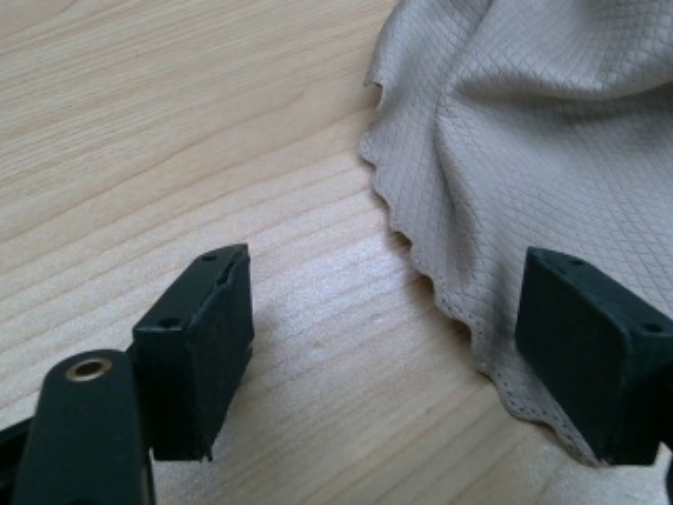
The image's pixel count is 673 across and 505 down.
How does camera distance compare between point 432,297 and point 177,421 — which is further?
point 432,297

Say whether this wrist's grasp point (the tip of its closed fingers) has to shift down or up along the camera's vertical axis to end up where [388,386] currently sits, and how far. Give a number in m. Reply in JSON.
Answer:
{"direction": "down", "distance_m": 0.022}

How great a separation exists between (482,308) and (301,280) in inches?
1.73

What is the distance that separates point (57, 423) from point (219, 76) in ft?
0.412

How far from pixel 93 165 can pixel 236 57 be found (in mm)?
60

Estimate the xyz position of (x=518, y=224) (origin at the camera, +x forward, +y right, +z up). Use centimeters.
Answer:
(10.4, 4.2, 0.6)

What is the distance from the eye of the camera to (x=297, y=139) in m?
0.138

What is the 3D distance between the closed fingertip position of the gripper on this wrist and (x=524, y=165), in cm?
4.8

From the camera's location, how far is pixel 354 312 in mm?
110

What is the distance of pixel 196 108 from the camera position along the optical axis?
14.5cm

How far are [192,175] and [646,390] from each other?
0.116 m

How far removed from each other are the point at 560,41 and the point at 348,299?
0.095 m

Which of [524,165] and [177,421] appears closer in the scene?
[177,421]

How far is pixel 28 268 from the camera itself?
0.116 meters

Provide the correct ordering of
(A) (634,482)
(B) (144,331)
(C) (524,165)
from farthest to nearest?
(C) (524,165), (A) (634,482), (B) (144,331)

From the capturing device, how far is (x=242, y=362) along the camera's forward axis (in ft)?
0.320

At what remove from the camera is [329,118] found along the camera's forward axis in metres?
0.142

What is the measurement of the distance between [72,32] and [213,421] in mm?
160

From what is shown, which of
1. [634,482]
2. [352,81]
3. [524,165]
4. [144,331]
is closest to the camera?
[144,331]

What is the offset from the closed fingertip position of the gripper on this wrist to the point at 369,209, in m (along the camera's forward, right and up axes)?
(0.012, -0.002, 0.019)

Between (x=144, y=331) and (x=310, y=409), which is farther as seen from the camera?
(x=310, y=409)

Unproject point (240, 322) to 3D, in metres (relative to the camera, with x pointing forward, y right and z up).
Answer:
(0.086, -0.018, -0.013)

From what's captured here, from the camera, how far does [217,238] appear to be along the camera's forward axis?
120 mm

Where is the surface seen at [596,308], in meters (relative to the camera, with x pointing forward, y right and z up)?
(0.069, 0.039, -0.008)

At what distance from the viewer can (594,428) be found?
69mm

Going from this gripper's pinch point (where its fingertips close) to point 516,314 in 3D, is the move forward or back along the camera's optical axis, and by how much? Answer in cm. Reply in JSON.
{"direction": "back", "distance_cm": 2.0}

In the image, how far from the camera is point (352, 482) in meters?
0.091
